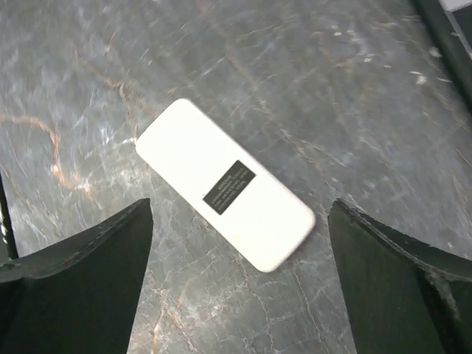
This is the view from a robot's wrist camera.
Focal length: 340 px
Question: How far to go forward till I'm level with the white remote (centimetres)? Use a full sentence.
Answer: Moving straight along its axis, the tool tip reaches the level of the white remote after 5 cm.

